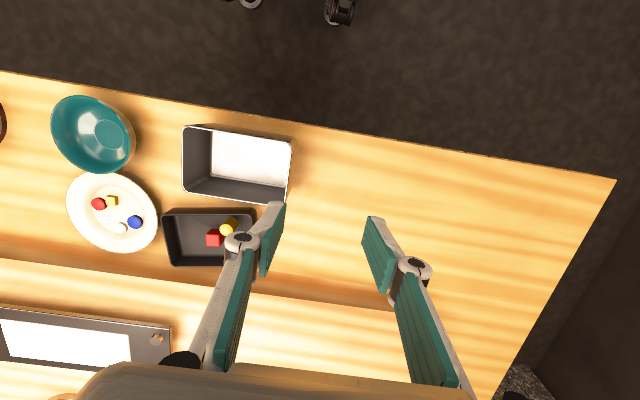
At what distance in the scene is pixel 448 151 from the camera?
1.310ft

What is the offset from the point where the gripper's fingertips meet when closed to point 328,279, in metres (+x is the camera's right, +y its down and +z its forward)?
(0.013, 0.130, 0.309)

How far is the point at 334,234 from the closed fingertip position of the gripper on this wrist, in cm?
28.1

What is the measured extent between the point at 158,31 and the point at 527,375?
2.601m

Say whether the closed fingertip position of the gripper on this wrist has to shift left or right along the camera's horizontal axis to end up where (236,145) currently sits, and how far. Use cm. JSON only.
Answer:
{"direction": "left", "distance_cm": 13.6}

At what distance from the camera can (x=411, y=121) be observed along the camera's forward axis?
3.576 feet

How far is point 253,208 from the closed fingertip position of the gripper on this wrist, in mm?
280

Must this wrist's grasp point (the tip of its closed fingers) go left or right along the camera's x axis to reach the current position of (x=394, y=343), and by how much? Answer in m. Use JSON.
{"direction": "right", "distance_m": 0.119}

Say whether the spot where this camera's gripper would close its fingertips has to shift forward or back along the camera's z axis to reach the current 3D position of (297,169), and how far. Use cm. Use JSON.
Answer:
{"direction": "forward", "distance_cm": 23.9}

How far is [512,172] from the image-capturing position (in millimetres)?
410

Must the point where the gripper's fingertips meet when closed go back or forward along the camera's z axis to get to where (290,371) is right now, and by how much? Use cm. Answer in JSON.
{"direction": "back", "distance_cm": 11.7}

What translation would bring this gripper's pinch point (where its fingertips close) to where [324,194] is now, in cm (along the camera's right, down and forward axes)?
(0.4, -3.3, 25.3)

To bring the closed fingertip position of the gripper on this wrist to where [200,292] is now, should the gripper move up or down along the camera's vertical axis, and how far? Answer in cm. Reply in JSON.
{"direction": "down", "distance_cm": 12.6}

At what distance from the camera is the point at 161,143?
1.299 ft

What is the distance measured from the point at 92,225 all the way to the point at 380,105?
102.0cm

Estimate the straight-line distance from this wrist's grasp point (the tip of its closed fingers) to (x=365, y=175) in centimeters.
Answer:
26.0

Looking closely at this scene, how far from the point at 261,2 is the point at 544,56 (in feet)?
3.758

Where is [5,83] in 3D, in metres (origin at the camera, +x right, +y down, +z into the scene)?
(-0.466, -0.173, 0.368)

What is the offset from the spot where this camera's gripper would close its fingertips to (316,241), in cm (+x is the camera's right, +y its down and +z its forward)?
(-1.0, 5.2, 28.2)

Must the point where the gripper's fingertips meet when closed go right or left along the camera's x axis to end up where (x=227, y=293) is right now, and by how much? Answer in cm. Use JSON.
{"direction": "left", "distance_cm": 3.6}
